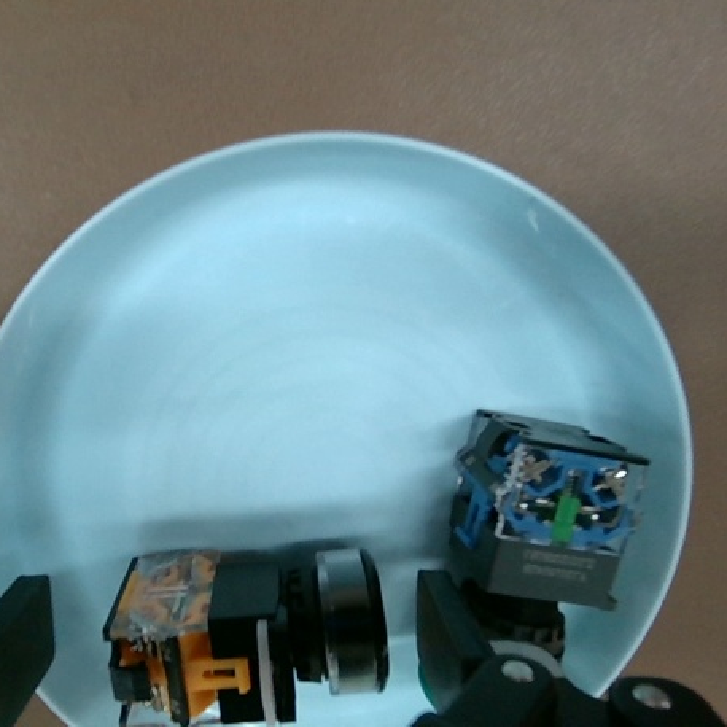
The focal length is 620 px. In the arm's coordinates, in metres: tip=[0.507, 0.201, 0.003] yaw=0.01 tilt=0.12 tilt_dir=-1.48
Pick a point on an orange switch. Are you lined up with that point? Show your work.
Orange switch: at (242, 630)
Spot straight below the gripper: (238, 585)
Gap right in the image ~ 0.003 m
Gap up in the image ~ 0.002 m
Image right, in the arm's axes = (cos(yaw), sin(yaw)) = (cos(0.01), sin(0.01)) = (1.000, 0.010)
Image up, in the arm's axes = (-sin(yaw), cos(yaw)) = (-0.010, 1.000)
Move = gap right * image right + gap up * image up = 0.003 * (1.000, 0.010) + 0.002 * (-0.010, 1.000) = (0.003, 0.002) m
Target = tip + move = (0.507, 0.201) + (0.003, 0.002) = (0.510, 0.203) m
Length of the move = sqrt(0.003**2 + 0.002**2) = 0.004 m
Lined up (within 0.02 m)? 0.004 < 0.02, so yes
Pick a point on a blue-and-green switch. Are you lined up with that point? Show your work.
Blue-and-green switch: at (548, 513)
Spot straight below the gripper: (238, 585)
Gap right in the image ~ 0.075 m
Gap up in the image ~ 0.026 m
Image right, in the arm's axes = (cos(yaw), sin(yaw)) = (cos(0.01), sin(0.01)) = (1.000, 0.010)
Image up, in the arm's axes = (-sin(yaw), cos(yaw)) = (-0.010, 1.000)
Move = gap right * image right + gap up * image up = 0.075 * (1.000, 0.010) + 0.026 * (-0.010, 1.000) = (0.075, 0.027) m
Target = tip + move = (0.507, 0.201) + (0.075, 0.027) = (0.582, 0.228) m
Length of the move = sqrt(0.075**2 + 0.027**2) = 0.080 m
Lined up (within 0.02 m)? 0.080 >= 0.02, so no
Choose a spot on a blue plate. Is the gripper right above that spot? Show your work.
Blue plate: at (290, 268)
Spot straight below the gripper: (238, 585)
Gap right in the image ~ 0.016 m
Gap up in the image ~ 0.083 m
Image right, in the arm's axes = (cos(yaw), sin(yaw)) = (cos(0.01), sin(0.01)) = (1.000, 0.010)
Image up, in the arm's axes = (-sin(yaw), cos(yaw)) = (-0.010, 1.000)
Move = gap right * image right + gap up * image up = 0.016 * (1.000, 0.010) + 0.083 * (-0.010, 1.000) = (0.015, 0.083) m
Target = tip + move = (0.507, 0.201) + (0.015, 0.083) = (0.522, 0.284) m
Length of the move = sqrt(0.015**2 + 0.083**2) = 0.084 m
Lined up (within 0.02 m)? 0.084 >= 0.02, so no
